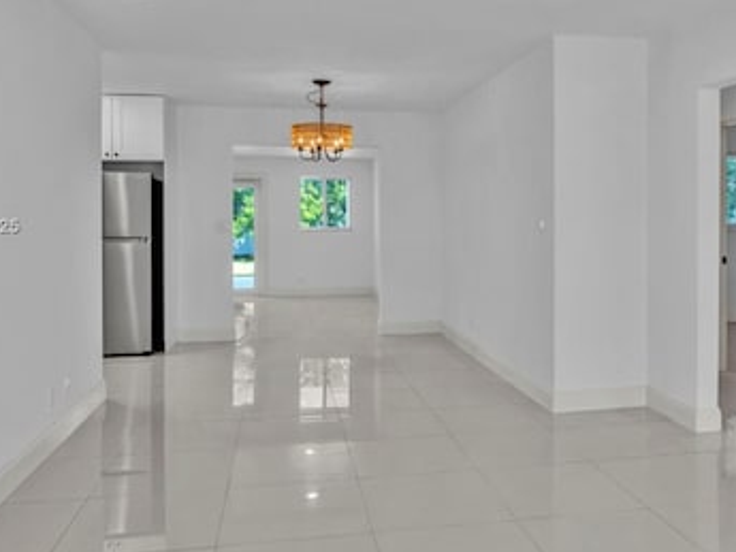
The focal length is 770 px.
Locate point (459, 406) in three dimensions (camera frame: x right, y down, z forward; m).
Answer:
(0.68, 0.94, 5.60)

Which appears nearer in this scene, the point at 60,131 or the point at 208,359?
the point at 60,131

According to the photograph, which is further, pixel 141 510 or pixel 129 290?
pixel 129 290

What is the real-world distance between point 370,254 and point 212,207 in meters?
5.24

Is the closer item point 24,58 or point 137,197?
point 24,58

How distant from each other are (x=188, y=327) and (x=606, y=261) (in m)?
4.91

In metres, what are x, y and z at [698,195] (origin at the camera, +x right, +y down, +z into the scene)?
(2.07, -0.51, 4.61)

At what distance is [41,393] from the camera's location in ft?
14.3

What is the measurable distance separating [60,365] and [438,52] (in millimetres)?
3338

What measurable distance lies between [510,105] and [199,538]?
4.23m

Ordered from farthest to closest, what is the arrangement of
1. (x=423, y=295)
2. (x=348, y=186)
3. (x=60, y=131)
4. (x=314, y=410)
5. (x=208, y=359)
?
(x=348, y=186), (x=423, y=295), (x=208, y=359), (x=314, y=410), (x=60, y=131)

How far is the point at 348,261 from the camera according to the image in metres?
13.4

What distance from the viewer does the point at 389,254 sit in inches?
350

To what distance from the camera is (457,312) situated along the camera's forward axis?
8200 millimetres

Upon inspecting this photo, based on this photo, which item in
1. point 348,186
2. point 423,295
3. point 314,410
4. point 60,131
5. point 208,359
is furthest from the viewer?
point 348,186

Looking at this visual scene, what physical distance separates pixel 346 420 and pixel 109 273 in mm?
3580

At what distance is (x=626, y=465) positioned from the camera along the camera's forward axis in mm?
4150

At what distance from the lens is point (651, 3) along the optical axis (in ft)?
13.9

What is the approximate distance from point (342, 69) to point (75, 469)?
12.0ft

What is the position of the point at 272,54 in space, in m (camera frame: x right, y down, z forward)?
(-0.72, -1.68, 5.76)

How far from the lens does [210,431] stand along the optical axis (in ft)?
16.6

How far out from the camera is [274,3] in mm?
4365

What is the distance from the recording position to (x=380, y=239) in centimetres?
899
